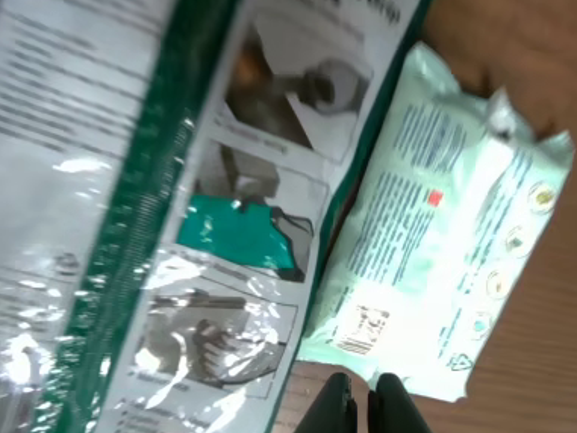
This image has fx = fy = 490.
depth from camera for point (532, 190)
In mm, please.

183 millimeters

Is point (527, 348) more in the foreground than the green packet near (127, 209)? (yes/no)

no

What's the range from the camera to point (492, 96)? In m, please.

0.190 meters

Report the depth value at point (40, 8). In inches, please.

6.7 inches

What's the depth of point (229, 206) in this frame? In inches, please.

7.1 inches

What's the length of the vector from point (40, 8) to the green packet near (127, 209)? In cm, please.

6.9 centimeters

